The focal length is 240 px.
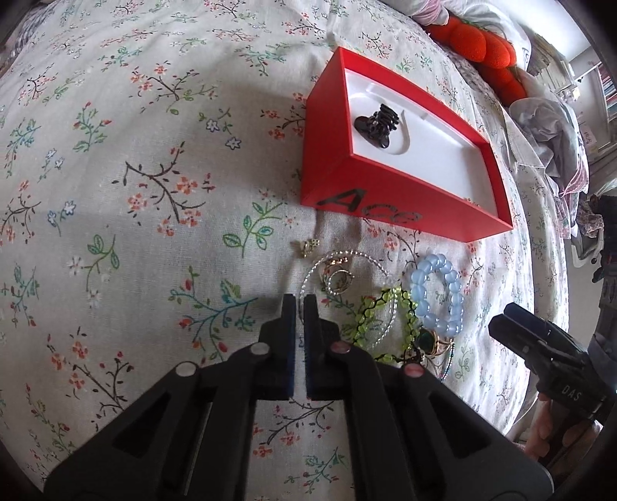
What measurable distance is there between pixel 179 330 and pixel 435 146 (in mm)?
206

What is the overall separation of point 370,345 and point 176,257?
122mm

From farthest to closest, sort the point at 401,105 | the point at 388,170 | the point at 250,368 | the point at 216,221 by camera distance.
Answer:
1. the point at 401,105
2. the point at 216,221
3. the point at 388,170
4. the point at 250,368

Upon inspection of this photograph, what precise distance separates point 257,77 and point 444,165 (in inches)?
6.16

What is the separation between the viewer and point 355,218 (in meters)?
0.152

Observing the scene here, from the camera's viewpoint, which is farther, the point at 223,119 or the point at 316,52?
the point at 316,52

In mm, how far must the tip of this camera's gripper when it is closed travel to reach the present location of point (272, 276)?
22

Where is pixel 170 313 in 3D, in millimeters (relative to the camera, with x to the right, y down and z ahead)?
(-63, 35, 103)

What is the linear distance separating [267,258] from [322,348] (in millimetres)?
64

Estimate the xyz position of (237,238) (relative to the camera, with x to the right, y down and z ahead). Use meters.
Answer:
(-0.032, -0.002, 0.122)

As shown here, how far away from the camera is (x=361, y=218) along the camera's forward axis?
0.152m

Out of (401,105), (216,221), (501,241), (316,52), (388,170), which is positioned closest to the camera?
(388,170)

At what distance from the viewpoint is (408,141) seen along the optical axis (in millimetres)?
139

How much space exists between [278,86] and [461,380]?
28.8 centimetres

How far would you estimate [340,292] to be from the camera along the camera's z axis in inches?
5.48

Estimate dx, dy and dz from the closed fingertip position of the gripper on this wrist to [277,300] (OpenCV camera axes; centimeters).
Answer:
(-1.1, -0.4, -0.5)

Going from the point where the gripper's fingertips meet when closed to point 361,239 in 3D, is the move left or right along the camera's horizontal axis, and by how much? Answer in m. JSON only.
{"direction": "right", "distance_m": 0.040}

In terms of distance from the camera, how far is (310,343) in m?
0.080

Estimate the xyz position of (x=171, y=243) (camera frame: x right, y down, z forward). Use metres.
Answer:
(-0.064, 0.000, 0.108)

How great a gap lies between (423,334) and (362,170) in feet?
0.392

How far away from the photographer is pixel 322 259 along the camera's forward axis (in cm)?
14.1

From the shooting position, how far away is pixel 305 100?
0.162 metres

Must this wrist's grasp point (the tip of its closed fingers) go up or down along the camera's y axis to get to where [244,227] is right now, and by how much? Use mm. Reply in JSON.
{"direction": "up", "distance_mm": 43}

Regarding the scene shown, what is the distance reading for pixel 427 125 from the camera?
15.2 centimetres

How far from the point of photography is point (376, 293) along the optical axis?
14.1 cm

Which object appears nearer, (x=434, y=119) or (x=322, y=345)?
(x=322, y=345)

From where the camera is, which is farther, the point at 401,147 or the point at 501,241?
the point at 501,241
